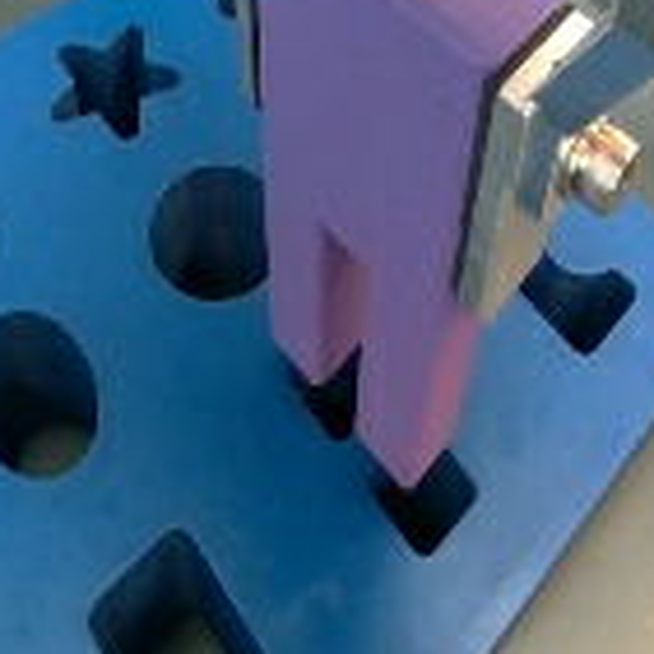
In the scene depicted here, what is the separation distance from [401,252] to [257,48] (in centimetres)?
4.4

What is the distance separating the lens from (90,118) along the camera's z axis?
247mm

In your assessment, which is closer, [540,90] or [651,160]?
[540,90]

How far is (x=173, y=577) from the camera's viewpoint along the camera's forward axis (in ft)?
0.666

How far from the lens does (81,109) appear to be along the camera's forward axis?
0.281 metres

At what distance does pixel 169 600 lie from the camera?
209 millimetres

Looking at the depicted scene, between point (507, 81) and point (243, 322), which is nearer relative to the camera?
point (507, 81)

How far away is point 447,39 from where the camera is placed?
11.3 centimetres

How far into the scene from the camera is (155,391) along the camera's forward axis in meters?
0.203

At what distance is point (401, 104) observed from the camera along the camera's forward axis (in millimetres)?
126

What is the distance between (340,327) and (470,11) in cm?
8.4

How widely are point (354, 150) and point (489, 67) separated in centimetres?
3.6

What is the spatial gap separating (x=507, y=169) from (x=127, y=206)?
149 mm

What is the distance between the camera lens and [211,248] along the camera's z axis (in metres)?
0.264

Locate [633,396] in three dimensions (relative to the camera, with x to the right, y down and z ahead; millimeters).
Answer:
(90, 15, 212)

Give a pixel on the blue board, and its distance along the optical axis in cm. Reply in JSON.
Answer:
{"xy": [568, 452], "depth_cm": 20.3}

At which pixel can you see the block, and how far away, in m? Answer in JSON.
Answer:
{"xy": [387, 150], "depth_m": 0.133}

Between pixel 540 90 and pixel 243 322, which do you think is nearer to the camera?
pixel 540 90

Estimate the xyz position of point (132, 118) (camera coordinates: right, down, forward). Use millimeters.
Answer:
(-78, -63, 291)
